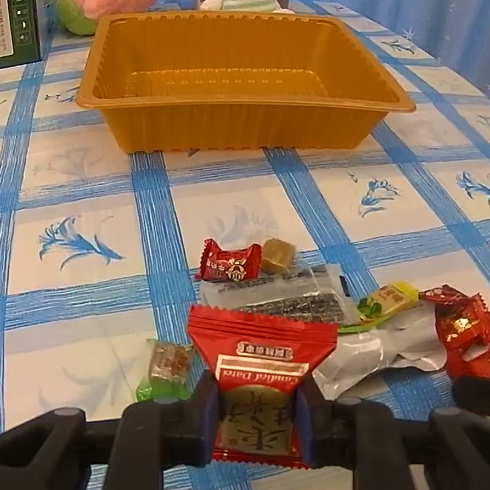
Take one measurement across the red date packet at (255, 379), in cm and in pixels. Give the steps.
Actual size ≈ 5.0 cm
Edge pixels: (244, 460), (264, 315)
Size in the image = √((264 - 244)² + (460 - 315)²) = 146 px
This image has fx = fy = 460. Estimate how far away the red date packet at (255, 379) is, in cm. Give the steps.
Depth = focal length × actual size / size in the image = 460 × 5.0 / 146 = 15.8 cm
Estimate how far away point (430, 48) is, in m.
0.86
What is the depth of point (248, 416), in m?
0.14
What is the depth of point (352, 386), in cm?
24.4
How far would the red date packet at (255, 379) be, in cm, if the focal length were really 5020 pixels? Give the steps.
Depth = focal length × actual size / size in the image = 5020 × 5.0 / 146 = 171.9 cm
